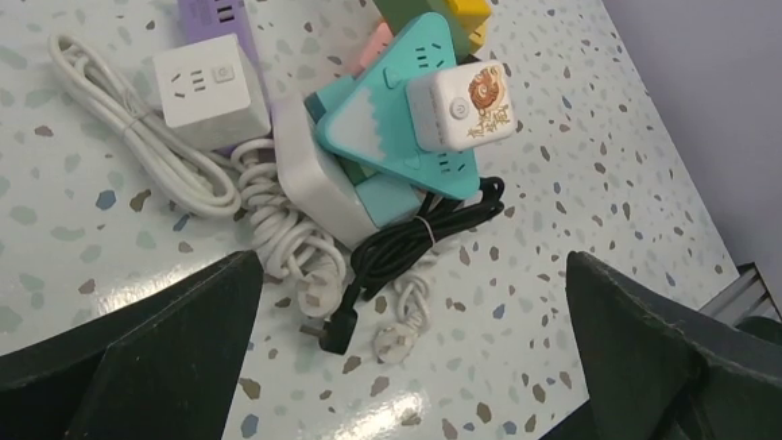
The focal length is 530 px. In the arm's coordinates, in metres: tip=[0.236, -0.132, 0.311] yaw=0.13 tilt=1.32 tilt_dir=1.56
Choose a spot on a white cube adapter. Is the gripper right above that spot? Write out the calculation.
White cube adapter: at (460, 105)
Going straight down, the gripper lands at: (216, 357)
Offset right in the image ~ 0.099 m
Offset up in the image ~ 0.150 m
Image right, in the arm's axes = (cos(yaw), sin(yaw)) = (cos(0.13), sin(0.13)) = (0.992, 0.130)
Image up, in the arm's axes = (-sin(yaw), cos(yaw)) = (-0.130, 0.992)
Move = offset right * image right + offset up * image up = 0.099 * (0.992, 0.130) + 0.150 * (-0.130, 0.992) = (0.079, 0.162) m
Target = tip + move = (0.236, -0.132) + (0.079, 0.162) = (0.315, 0.030) m
Length of the move = sqrt(0.079**2 + 0.162**2) = 0.180 m
Lined up (within 0.02 m)? 0.180 >= 0.02, so no
